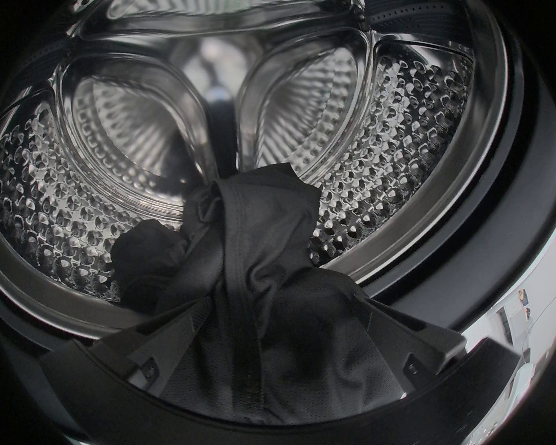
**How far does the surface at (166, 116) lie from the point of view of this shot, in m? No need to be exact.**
0.13

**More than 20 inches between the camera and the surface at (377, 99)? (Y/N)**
N.

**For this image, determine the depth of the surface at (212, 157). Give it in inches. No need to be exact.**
7

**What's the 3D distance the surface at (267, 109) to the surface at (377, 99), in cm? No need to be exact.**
19

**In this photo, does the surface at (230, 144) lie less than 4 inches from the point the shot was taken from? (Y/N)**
N.

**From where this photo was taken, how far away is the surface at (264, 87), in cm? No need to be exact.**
14

